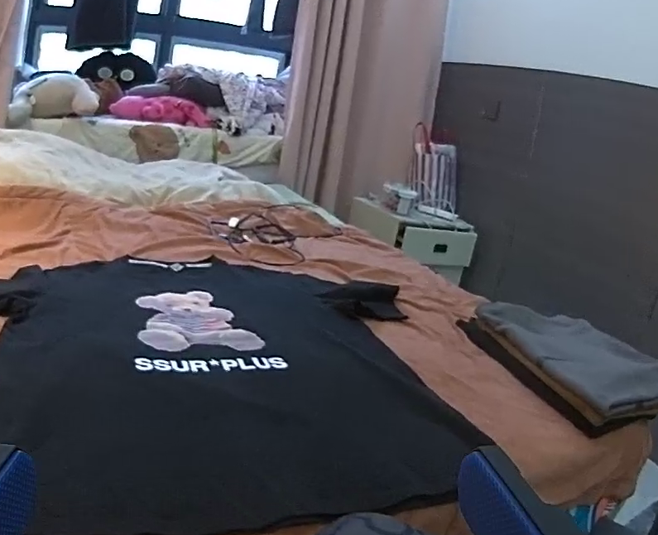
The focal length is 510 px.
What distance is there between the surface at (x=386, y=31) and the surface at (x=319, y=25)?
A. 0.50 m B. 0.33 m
B

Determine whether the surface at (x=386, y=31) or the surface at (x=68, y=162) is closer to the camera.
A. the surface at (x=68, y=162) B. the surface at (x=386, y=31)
A

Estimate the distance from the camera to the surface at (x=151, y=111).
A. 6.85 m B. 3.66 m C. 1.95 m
C

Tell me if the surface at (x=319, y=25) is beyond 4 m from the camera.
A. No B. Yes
A

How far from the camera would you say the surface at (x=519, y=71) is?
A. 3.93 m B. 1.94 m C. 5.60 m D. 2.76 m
B

